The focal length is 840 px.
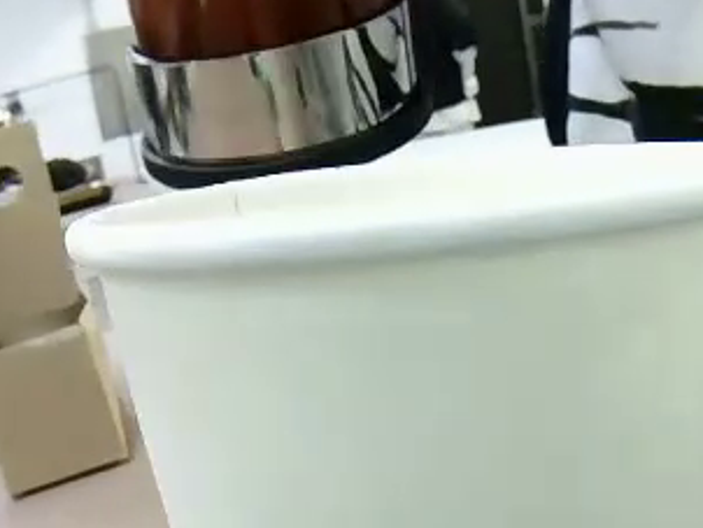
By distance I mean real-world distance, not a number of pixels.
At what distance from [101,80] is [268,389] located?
6.473 meters

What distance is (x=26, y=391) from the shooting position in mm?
495

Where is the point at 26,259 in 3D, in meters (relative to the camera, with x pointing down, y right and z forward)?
(-0.008, -0.224, 0.556)

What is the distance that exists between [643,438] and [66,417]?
19.30 inches

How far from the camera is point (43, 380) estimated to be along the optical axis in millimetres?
498

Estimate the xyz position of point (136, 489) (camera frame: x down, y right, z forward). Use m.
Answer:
(0.130, -0.129, 0.477)

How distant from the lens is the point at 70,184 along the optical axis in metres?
2.295

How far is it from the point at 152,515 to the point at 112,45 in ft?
20.323

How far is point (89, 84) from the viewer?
6.055 meters

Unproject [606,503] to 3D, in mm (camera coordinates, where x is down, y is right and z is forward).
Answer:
(20, 21, 67)

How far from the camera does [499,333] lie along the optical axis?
6.2cm

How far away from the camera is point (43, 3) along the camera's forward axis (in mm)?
5920

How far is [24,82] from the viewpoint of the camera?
593.7cm

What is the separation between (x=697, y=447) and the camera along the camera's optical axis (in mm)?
70

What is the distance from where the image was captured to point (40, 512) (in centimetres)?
47.1
